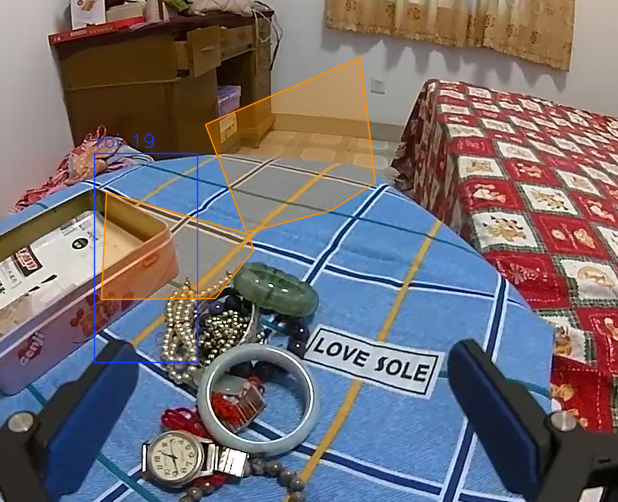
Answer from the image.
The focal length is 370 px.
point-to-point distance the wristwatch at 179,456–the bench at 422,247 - 26.5 centimetres
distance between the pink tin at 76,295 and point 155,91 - 115.1 centimetres
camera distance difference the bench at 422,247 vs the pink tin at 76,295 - 10.2 centimetres
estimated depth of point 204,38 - 114.1 centimetres
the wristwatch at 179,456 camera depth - 17.6 centimetres
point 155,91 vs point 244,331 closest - point 244,331
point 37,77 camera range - 103.4 centimetres
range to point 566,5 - 140.1 centimetres
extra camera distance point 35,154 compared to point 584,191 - 64.9 centimetres
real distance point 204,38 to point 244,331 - 125.0 centimetres
